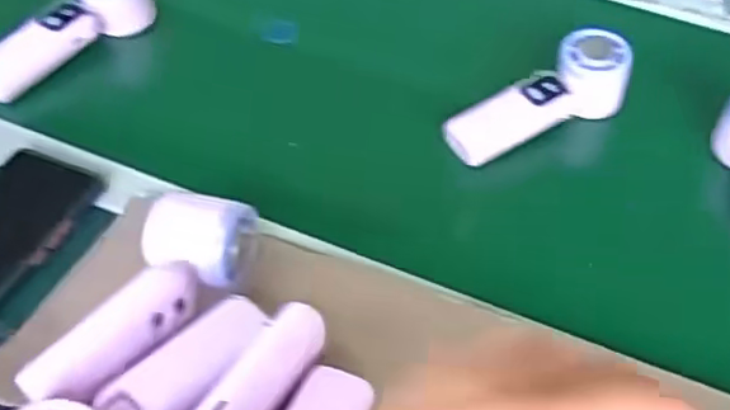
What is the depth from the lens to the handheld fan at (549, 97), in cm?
63.1
